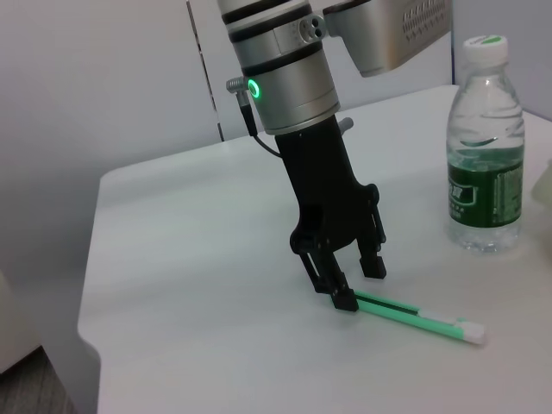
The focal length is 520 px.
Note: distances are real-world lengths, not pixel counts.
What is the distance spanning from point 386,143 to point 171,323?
405 millimetres

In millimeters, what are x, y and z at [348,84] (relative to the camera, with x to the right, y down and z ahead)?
(109, -204, 859)

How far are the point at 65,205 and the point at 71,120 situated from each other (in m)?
0.14

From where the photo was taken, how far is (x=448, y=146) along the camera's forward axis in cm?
43.6

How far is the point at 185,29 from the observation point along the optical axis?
2.523 ft

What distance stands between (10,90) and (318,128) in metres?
0.58

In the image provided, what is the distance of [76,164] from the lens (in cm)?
81.8

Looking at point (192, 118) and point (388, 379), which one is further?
point (192, 118)

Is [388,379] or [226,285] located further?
[226,285]

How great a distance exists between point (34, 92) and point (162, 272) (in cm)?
40.0

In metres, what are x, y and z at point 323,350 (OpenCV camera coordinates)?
(0.031, 0.106, 0.392)

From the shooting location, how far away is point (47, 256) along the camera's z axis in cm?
87.6

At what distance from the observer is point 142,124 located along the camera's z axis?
0.82m

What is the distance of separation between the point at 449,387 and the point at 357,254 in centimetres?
17.3

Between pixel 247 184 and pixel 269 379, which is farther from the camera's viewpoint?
pixel 247 184

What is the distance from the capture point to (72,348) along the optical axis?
0.97m

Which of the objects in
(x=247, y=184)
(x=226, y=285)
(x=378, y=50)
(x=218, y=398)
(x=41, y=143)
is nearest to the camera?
(x=378, y=50)

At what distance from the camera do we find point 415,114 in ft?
2.62

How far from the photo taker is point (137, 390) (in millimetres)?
390

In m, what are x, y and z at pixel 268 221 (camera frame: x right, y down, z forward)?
(-0.015, 0.014, 0.585)

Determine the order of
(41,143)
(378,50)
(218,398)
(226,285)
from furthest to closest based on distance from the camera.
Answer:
(41,143), (226,285), (218,398), (378,50)

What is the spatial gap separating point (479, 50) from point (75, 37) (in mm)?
571

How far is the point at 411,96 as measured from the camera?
875mm
